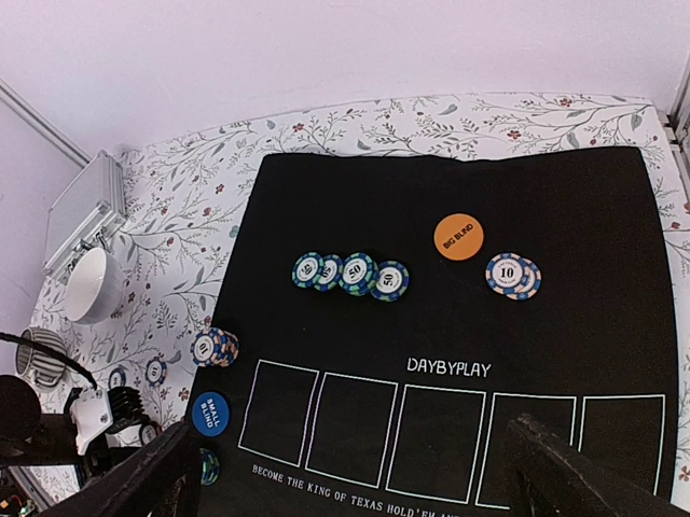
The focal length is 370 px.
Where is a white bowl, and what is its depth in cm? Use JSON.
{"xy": [101, 298], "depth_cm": 42.8}
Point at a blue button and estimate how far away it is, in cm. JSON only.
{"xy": [211, 409], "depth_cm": 35.0}
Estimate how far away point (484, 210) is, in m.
0.345
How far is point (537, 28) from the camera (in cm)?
31.4
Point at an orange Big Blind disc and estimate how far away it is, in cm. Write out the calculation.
Location: (458, 234)
Edge pixels: (433, 236), (483, 236)
Apparent size = 483 - 433 = 50 px
Physical size ≈ 4.8 cm
Distance = focal length × physical size / apparent size = 370 × 4.8 / 50 = 35.5 cm
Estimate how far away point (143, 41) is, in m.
0.430
